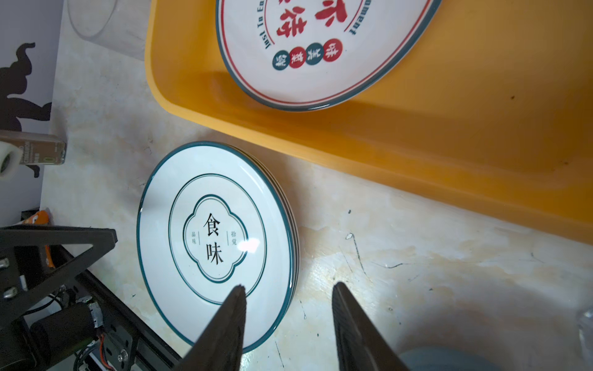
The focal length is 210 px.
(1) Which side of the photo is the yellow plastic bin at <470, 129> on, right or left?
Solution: right
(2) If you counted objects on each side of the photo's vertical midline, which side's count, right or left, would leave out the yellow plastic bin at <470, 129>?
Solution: left
